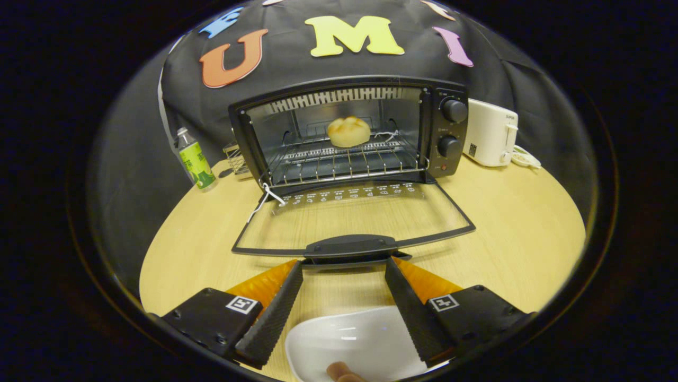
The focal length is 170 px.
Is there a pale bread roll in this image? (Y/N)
Y
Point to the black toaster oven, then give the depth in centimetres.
<445, 132>, 18.5 cm
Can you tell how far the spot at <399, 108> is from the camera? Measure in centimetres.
25.1
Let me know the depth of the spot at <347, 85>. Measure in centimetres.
14.7
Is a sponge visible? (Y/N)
N
